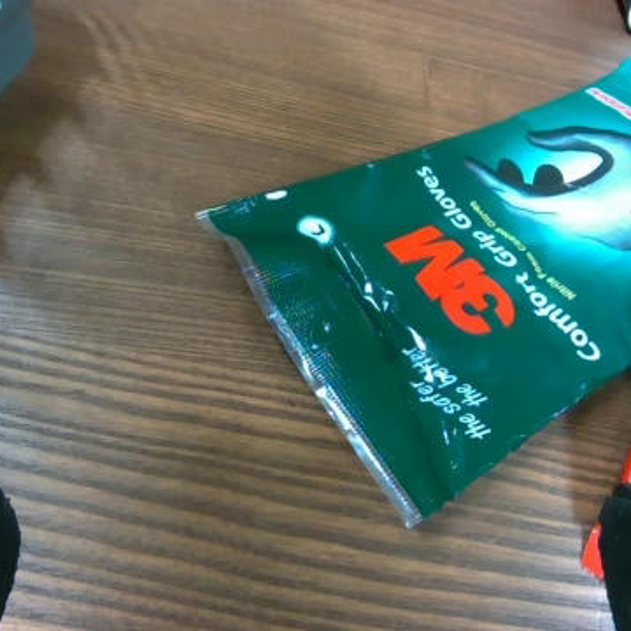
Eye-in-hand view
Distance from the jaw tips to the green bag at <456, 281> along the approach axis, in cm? 13.8
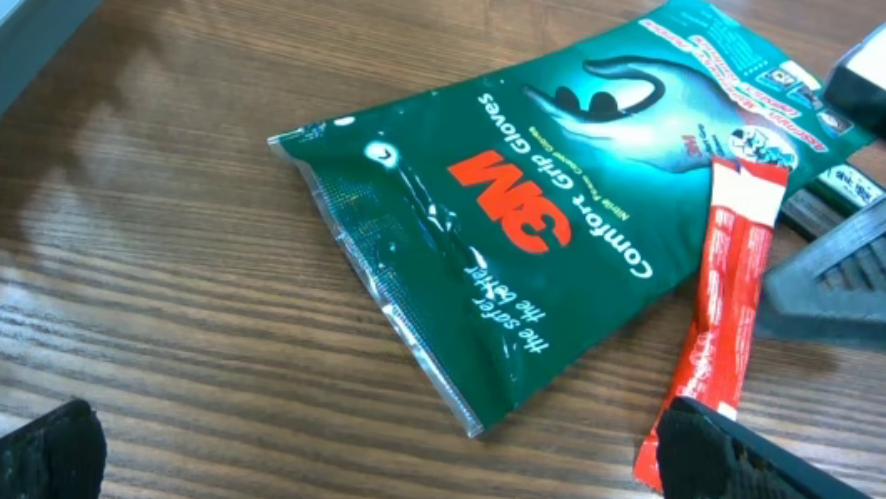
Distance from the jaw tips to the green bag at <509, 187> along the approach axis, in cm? 14.6
